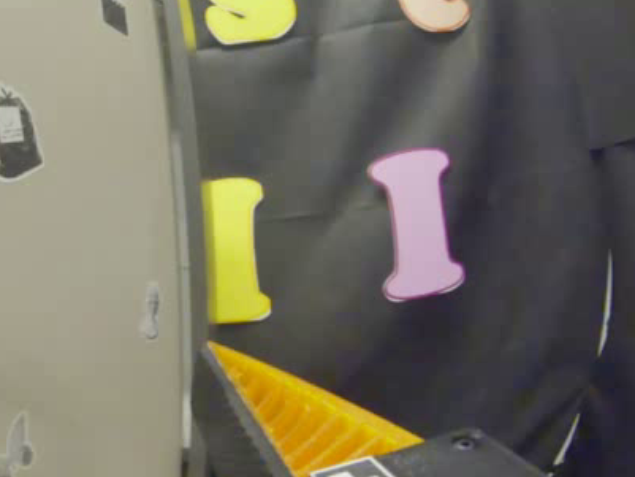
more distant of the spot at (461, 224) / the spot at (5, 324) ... the spot at (461, 224)
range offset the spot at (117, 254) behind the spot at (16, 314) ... 10.1 cm
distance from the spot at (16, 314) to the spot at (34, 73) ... 13.9 cm
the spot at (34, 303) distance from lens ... 21.0 cm
